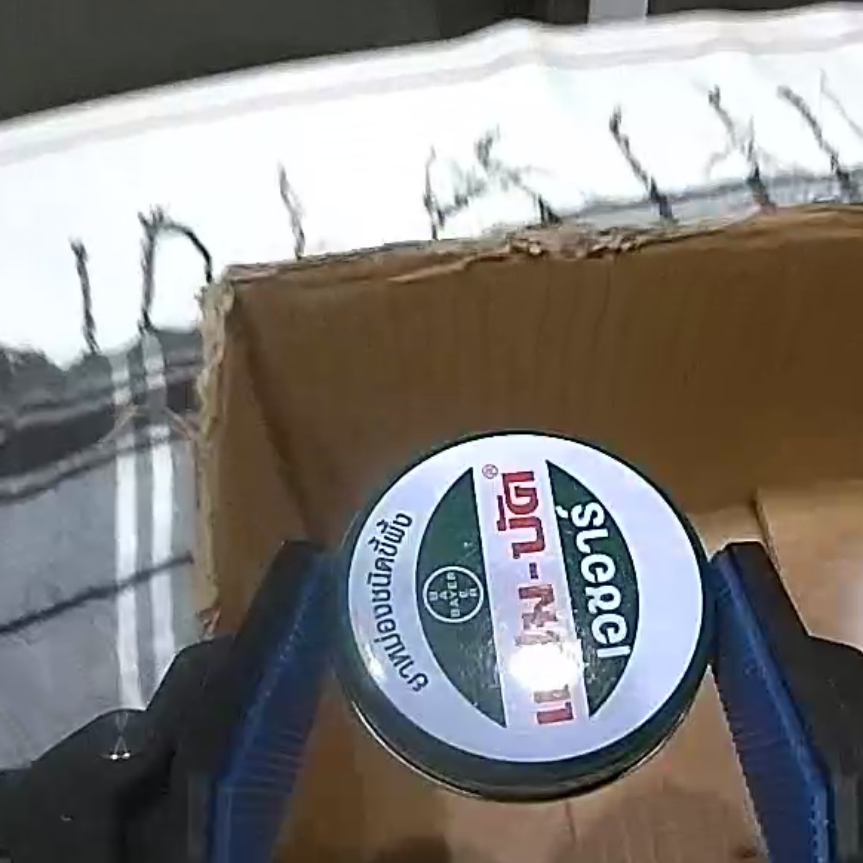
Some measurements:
how wide the round green-and-white tin at (525, 633) is in centimeters? Answer in a sentence. The width across the round green-and-white tin at (525, 633) works out to 4.4 centimeters.
Find the depth of the cardboard box at (829, 378). (in centimeters) Answer in a sentence. In camera coordinates, the cardboard box at (829, 378) has a depth of 27.7 centimeters.
dist the round green-and-white tin at (525, 633) to the cardboard box at (829, 378) in centimeters? Answer in a sentence. The Euclidean distance from the round green-and-white tin at (525, 633) to the cardboard box at (829, 378) measures 20.0 centimeters.
